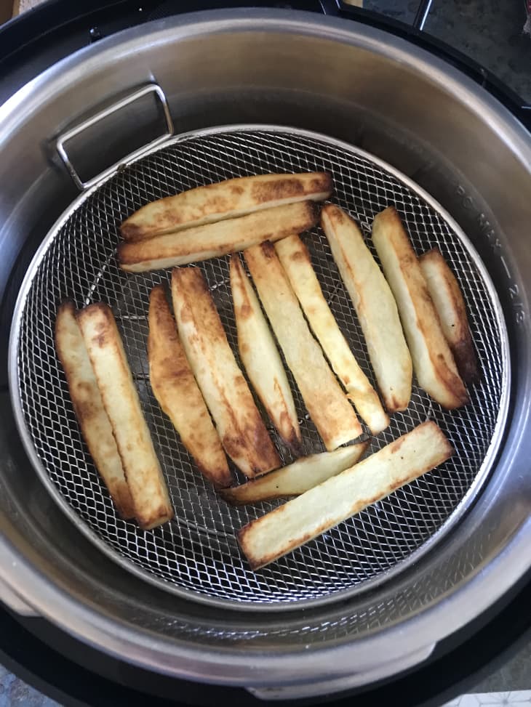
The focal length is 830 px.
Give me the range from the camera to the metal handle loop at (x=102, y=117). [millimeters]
325 mm

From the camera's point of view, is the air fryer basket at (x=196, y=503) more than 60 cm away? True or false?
false

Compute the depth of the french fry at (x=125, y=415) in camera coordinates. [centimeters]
32 cm

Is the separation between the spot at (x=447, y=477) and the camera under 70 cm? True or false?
true

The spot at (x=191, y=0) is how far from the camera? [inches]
13 in

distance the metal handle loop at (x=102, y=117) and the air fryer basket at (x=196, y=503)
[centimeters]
16 cm

